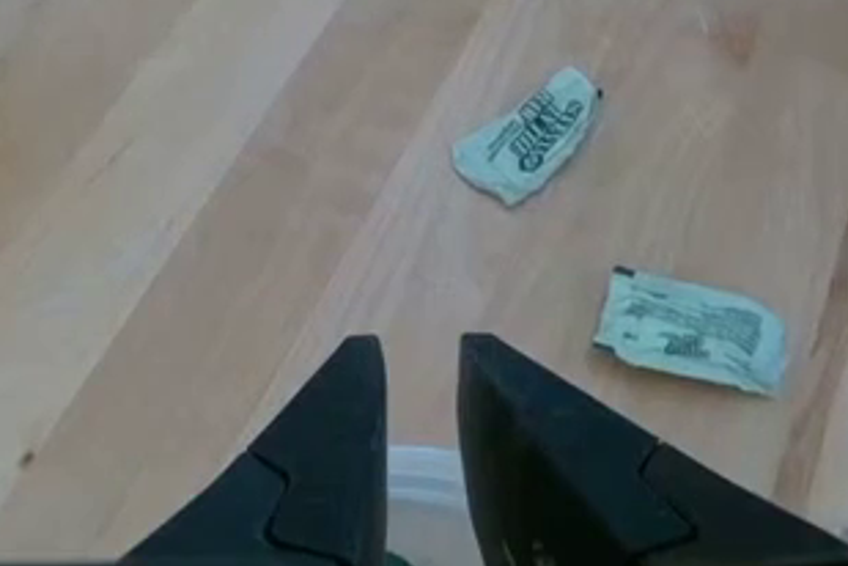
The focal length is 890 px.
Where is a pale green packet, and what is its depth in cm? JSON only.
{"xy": [687, 331], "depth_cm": 26.2}
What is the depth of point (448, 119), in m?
0.302
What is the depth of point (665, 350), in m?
0.258
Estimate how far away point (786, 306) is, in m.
0.274
